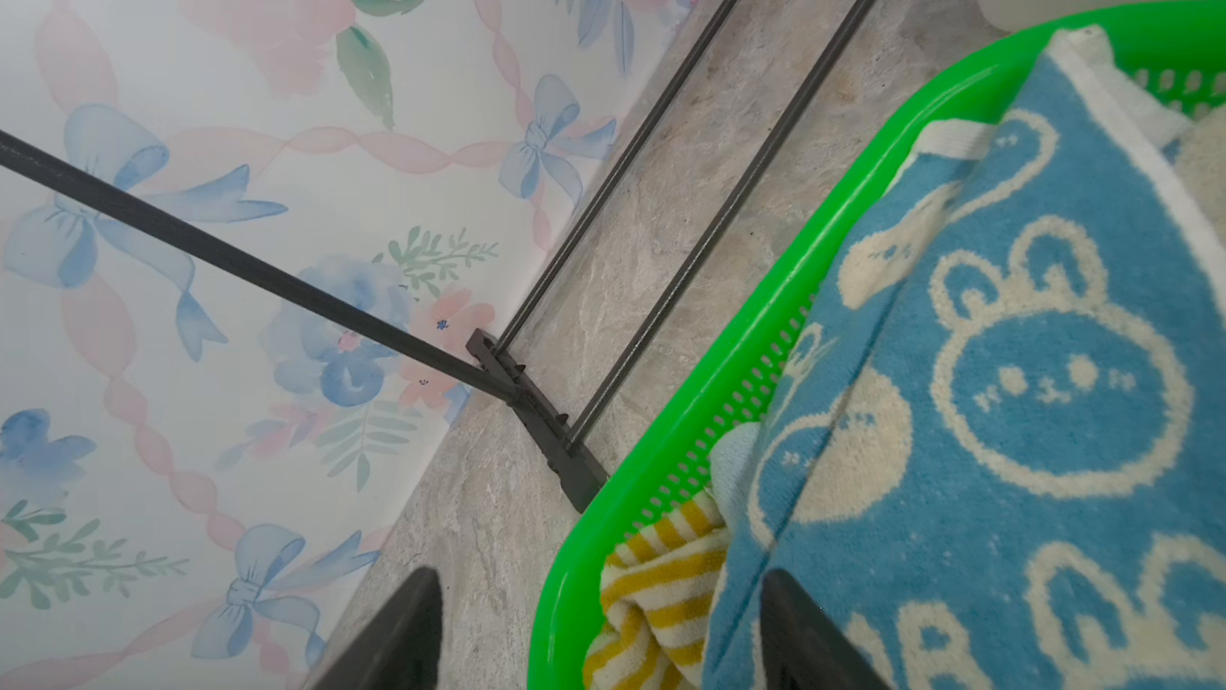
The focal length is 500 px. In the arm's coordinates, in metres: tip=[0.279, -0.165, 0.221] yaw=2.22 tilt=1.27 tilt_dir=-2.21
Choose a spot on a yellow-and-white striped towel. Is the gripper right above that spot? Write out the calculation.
Yellow-and-white striped towel: pixel (662, 570)
Spot straight below the gripper: (931, 677)
Error right in the picture ≈ -0.078 m
Error up in the picture ≈ 0.036 m
Picture right, in the arm's axes = (cos(yaw), sin(yaw)) = (cos(2.22), sin(2.22)) = (-0.605, 0.797)
Picture up, in the arm's axes = (-sin(yaw), cos(yaw)) = (-0.797, -0.605)
Move = error right × picture right + error up × picture up = -0.078 × (-0.605, 0.797) + 0.036 × (-0.797, -0.605) = (0.018, -0.084) m
New position = tip + move = (0.279, -0.165) + (0.018, -0.084) = (0.297, -0.249) m
Length of the move = √(0.018² + (-0.084)²) = 0.086 m
Lined up (within 0.02 m)? 0.086 ≥ 0.02, so no
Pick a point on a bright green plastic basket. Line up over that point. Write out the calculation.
Bright green plastic basket: pixel (711, 400)
Spot straight below the gripper: (931, 677)
Error right in the picture ≈ -0.036 m
Error up in the picture ≈ 0.100 m
Picture right, in the arm's axes = (cos(yaw), sin(yaw)) = (cos(2.22), sin(2.22)) = (-0.605, 0.797)
Picture up, in the arm's axes = (-sin(yaw), cos(yaw)) = (-0.797, -0.605)
Move = error right × picture right + error up × picture up = -0.036 × (-0.605, 0.797) + 0.100 × (-0.797, -0.605) = (-0.058, -0.089) m
New position = tip + move = (0.279, -0.165) + (-0.058, -0.089) = (0.221, -0.254) m
Length of the move = √((-0.058)² + (-0.089)²) = 0.106 m
Lined up already (within 0.02 m)? 0.106 ≥ 0.02, so no
